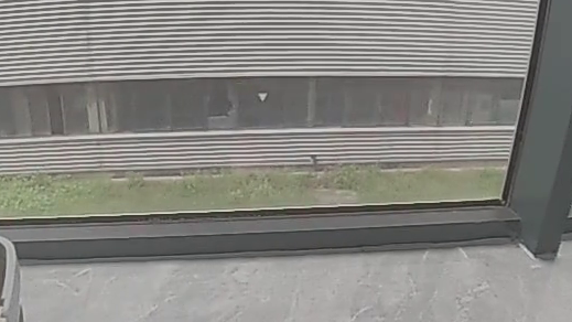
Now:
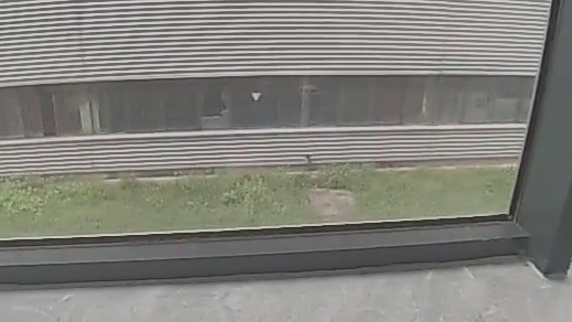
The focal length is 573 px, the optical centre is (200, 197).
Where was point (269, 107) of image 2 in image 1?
[275, 108]
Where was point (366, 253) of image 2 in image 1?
[366, 232]
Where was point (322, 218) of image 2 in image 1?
[325, 205]
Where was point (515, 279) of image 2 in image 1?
[506, 259]
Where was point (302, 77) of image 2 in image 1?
[306, 67]
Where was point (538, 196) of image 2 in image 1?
[527, 184]
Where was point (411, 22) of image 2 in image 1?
[408, 16]
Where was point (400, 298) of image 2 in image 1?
[397, 274]
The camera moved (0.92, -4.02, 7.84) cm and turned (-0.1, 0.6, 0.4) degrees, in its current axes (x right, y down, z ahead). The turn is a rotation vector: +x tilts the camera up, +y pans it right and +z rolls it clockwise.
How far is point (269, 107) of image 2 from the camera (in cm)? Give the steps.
Match in image 1: (275, 108)
Lens distortion: small
Corrected for the turn = (275, 108) rotated by (0.1, -0.6, -0.4) degrees = (268, 107)
Disparity in x = 268 − 269 = -1 px, too small to triangulate
Depth by eye ≈ 106.8 cm
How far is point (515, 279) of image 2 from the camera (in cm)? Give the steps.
Match in image 1: (506, 259)
Lens distortion: too large to triangulate
Depth by eye ≈ 109.1 cm
